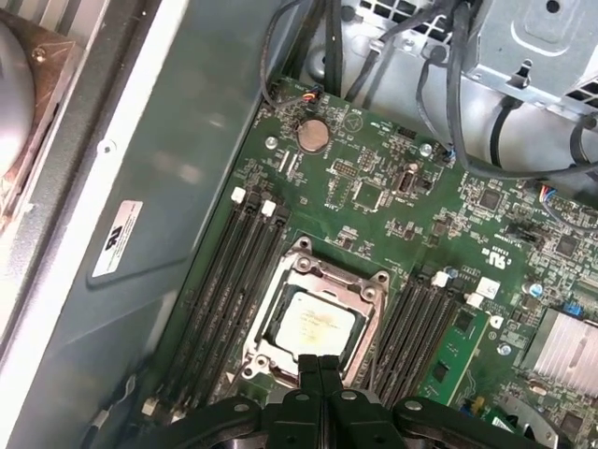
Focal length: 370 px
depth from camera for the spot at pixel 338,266 Somewhere near 24.4 centimeters.
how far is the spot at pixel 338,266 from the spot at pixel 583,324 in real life Looks like 15.9 centimeters.
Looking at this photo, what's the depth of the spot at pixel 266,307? 24.5 centimeters or so.
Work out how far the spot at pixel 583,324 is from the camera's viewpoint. 23.3 centimeters.
